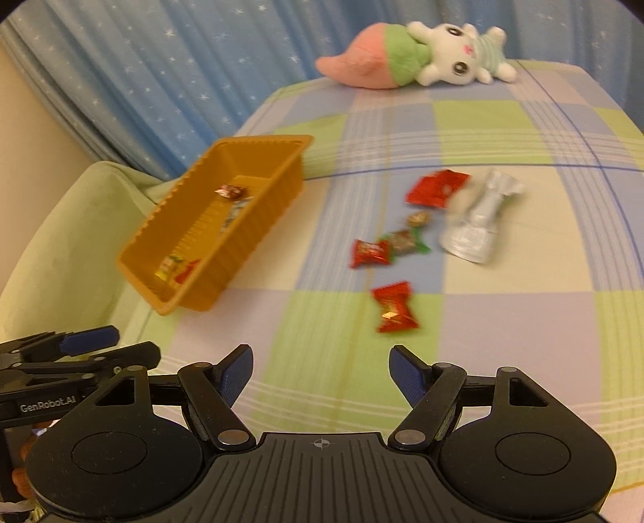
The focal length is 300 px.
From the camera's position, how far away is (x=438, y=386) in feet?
0.259

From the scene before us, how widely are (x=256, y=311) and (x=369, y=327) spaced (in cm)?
12.3

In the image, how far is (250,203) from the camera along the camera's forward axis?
311 mm

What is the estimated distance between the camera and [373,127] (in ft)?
1.390

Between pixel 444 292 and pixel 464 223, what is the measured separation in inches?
2.87

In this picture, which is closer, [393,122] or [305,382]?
[305,382]

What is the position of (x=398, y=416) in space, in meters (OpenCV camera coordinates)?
(0.059, 0.105, 0.206)

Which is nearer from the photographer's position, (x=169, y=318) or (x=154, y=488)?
(x=154, y=488)

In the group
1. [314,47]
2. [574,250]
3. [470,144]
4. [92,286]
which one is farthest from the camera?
[92,286]

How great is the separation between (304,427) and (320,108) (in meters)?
0.552

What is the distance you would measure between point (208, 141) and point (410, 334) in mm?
1128

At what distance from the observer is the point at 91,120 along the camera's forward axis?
0.882 m

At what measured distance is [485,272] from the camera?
0.241 meters

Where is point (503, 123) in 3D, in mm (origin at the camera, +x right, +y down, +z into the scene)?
(261, -222, 330)

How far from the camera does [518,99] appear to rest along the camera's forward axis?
0.347m

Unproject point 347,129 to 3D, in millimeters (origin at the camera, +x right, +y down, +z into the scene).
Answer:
(42, -241, 445)

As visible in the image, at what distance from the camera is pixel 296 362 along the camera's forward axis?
264 millimetres

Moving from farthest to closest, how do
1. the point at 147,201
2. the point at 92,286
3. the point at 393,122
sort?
the point at 147,201 → the point at 92,286 → the point at 393,122

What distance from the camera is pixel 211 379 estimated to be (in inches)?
3.60

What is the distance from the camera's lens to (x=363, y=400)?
224mm

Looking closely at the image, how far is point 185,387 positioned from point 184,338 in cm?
28.7

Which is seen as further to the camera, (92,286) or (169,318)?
(92,286)

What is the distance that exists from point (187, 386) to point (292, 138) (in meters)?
0.357
